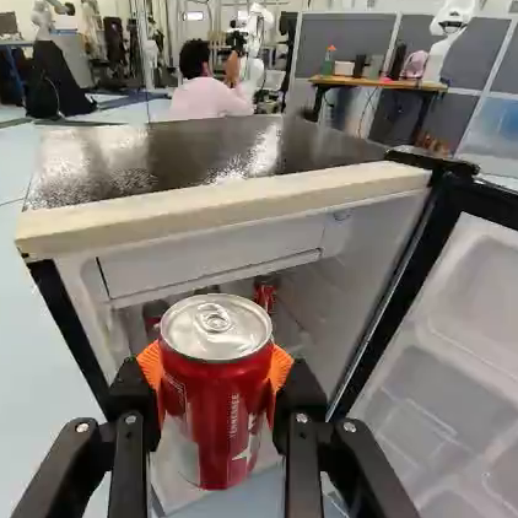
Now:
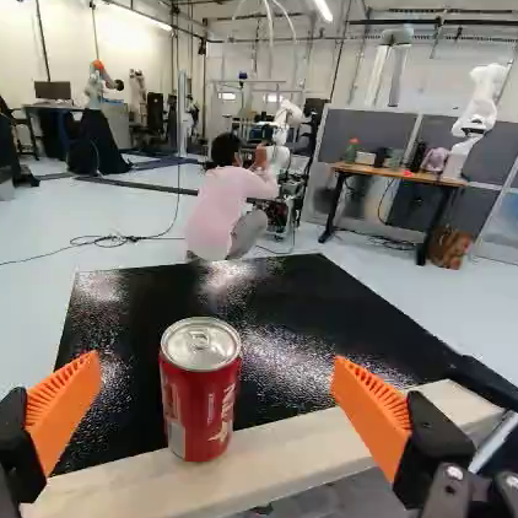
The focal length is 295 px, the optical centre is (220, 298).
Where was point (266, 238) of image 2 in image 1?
hidden
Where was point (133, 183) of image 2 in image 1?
[99, 123]
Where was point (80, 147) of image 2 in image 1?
[36, 88]
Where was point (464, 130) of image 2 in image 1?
[441, 25]
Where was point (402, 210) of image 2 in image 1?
[382, 123]
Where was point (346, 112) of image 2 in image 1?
[323, 16]
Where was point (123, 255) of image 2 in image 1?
hidden
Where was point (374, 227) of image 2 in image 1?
hidden
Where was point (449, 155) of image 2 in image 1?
[428, 57]
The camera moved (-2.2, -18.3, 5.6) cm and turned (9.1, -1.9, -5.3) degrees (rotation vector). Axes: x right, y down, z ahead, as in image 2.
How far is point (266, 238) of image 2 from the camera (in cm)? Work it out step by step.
Match in image 1: hidden, so can't triangulate
Depth by eye ~ 304.3 cm
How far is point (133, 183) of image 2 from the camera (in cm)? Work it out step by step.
Match in image 1: (99, 123)
Lens distortion: small
Without the rotation = (99, 123) rotated by (-9.1, 1.9, 5.3) degrees = (132, 174)
Parallax in y = 174 - 183 = -9 px, too small to triangulate
Depth by eye ~ 474.4 cm
